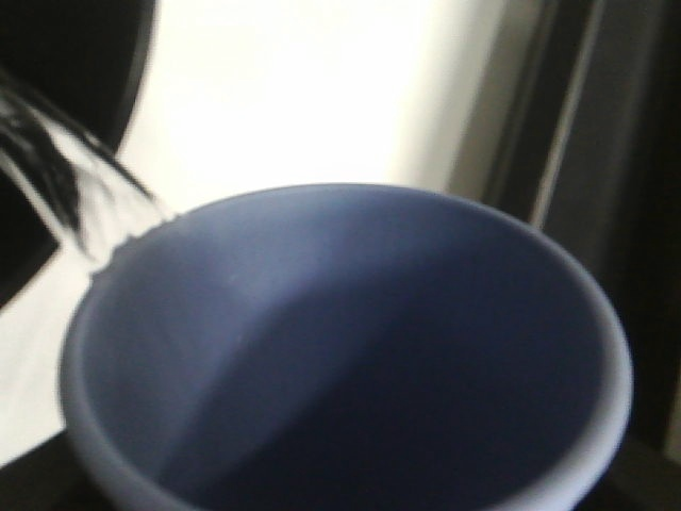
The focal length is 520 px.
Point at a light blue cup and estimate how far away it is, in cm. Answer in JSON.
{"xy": [327, 346], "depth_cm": 13.0}
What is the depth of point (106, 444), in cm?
6.5
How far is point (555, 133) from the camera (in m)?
0.307
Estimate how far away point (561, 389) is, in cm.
8.7
